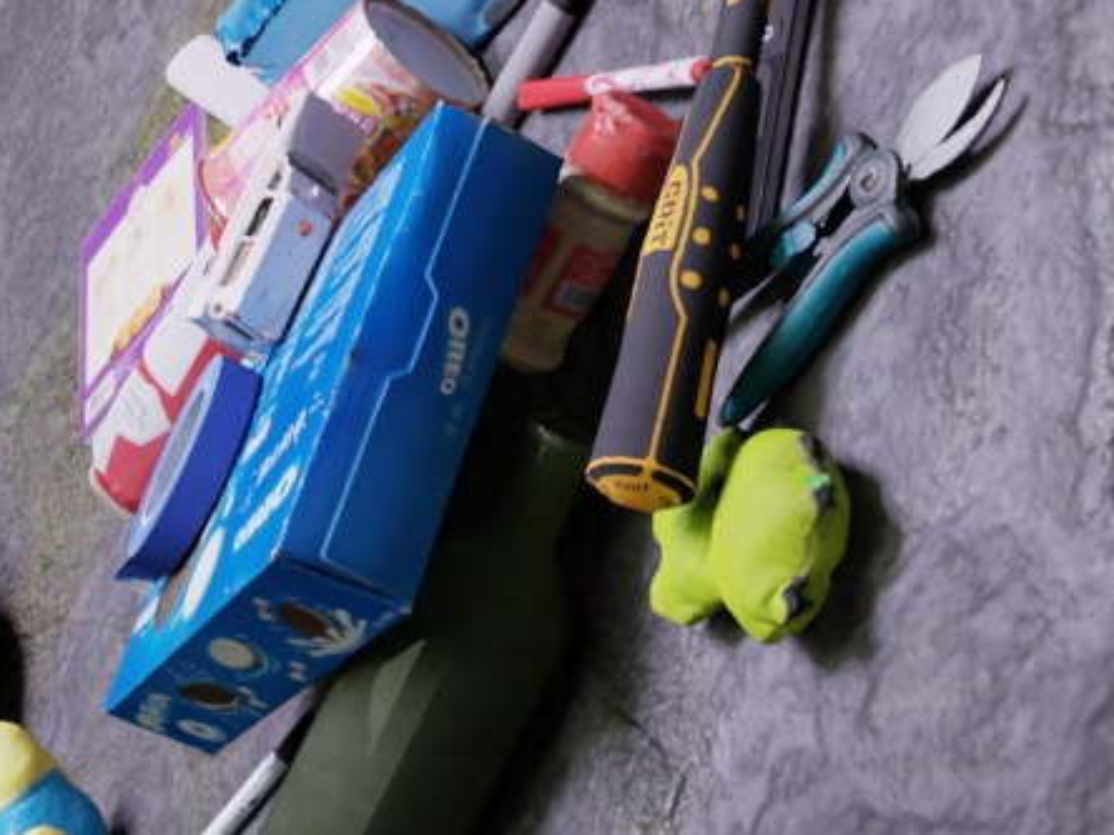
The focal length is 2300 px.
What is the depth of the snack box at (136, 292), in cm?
121.8
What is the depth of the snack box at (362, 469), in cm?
89.9
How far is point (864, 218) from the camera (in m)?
0.752
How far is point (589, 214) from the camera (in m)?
0.852
